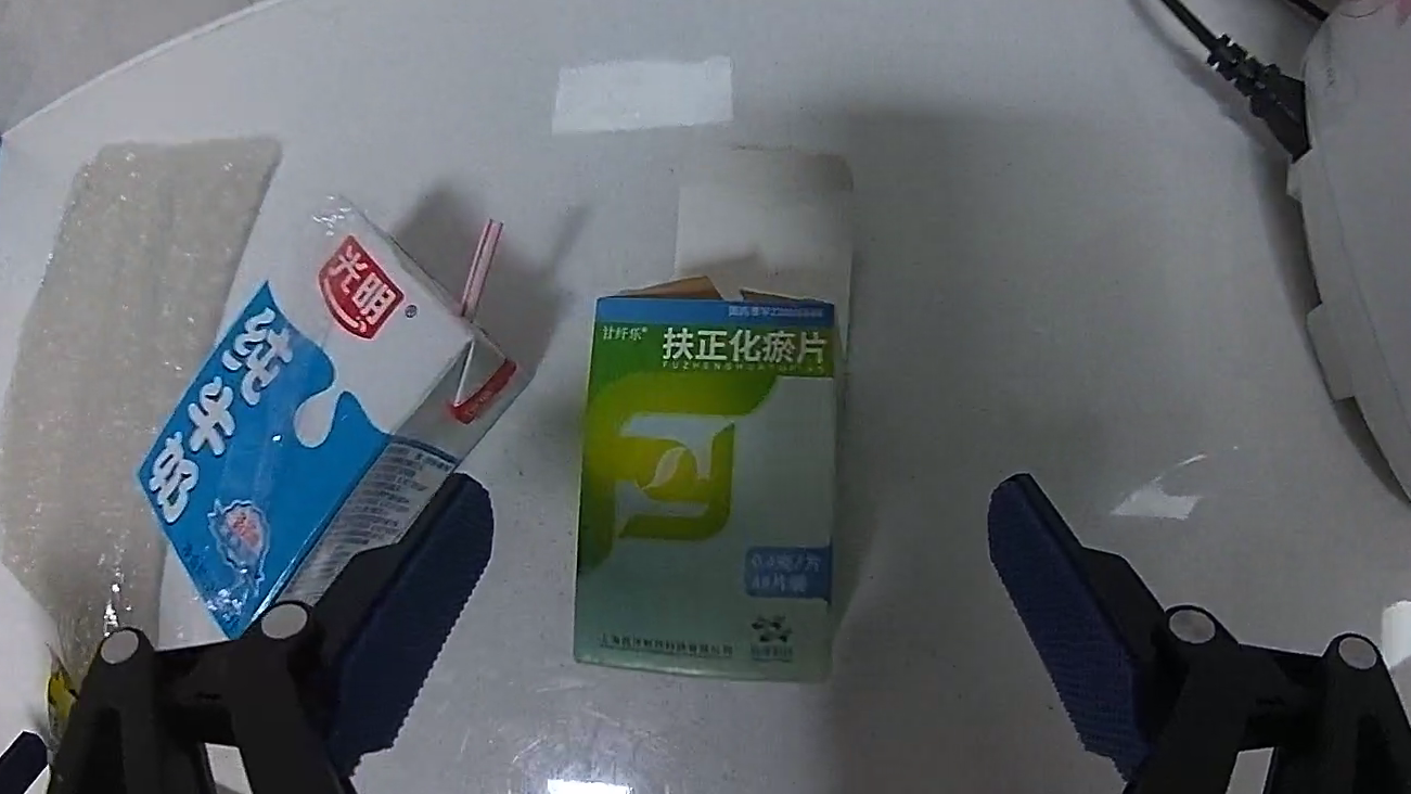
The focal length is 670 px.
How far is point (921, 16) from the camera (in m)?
0.211
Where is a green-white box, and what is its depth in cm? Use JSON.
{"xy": [708, 399], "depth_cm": 12.7}
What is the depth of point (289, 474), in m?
0.131
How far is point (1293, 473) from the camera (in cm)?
15.7
